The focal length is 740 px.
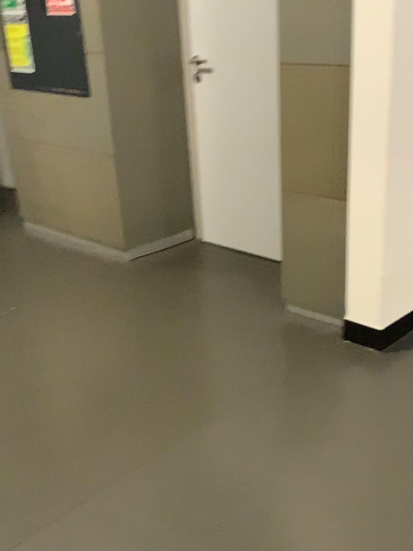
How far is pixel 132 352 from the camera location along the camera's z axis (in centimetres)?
302

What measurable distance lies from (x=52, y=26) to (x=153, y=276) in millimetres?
1463

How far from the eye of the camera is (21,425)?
255 cm

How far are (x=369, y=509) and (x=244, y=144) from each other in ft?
7.58

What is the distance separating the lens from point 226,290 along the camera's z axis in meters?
3.59

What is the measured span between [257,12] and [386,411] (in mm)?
2090

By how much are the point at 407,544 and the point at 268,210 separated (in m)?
2.25

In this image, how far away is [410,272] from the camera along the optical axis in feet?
9.47

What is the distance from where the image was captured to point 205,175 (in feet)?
13.8

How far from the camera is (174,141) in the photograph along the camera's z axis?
4.01 meters

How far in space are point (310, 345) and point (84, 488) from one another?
1160 mm

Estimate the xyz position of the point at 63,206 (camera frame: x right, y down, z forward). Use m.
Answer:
(-0.85, -0.41, 4.42)

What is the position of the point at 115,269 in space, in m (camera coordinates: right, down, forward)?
(-0.48, -0.03, 3.92)

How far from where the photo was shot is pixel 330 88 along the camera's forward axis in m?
2.83

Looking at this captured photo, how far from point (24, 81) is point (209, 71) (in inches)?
45.4

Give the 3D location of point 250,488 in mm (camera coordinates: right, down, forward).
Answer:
(132, 634, 2175)

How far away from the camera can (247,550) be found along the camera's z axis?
1.94 meters

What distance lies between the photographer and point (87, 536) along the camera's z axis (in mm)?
2020
